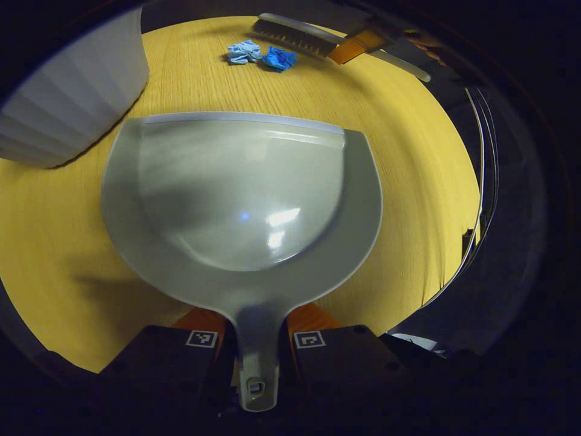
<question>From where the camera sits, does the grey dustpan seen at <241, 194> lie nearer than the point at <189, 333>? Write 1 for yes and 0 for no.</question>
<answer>0</answer>
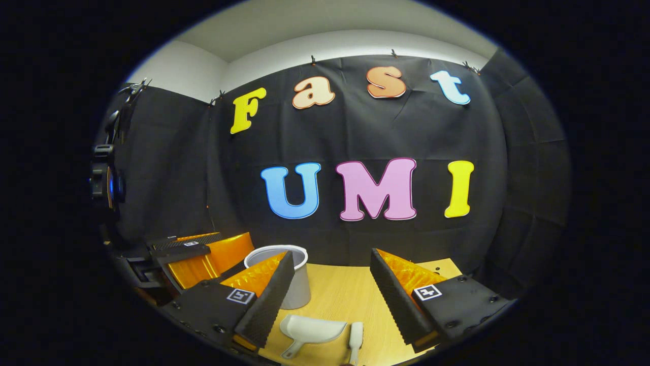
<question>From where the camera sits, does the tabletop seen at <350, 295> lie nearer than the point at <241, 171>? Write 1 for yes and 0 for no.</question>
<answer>1</answer>
